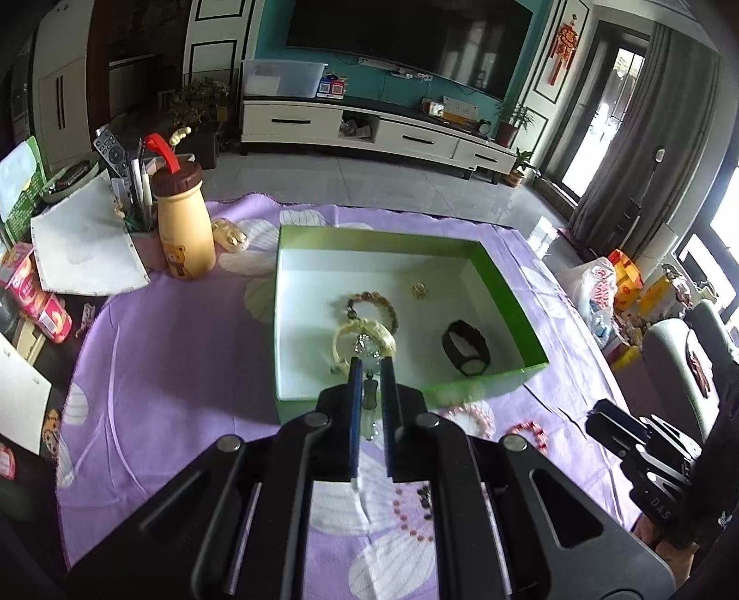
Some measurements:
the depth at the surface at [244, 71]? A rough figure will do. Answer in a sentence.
The camera sees the surface at [244, 71] at a depth of 43 inches.
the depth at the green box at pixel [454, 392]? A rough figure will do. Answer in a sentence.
The camera sees the green box at pixel [454, 392] at a depth of 9 inches.
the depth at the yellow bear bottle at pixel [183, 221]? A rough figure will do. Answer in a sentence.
The camera sees the yellow bear bottle at pixel [183, 221] at a depth of 10 inches.
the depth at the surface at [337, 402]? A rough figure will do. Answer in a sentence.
The camera sees the surface at [337, 402] at a depth of 3 inches.
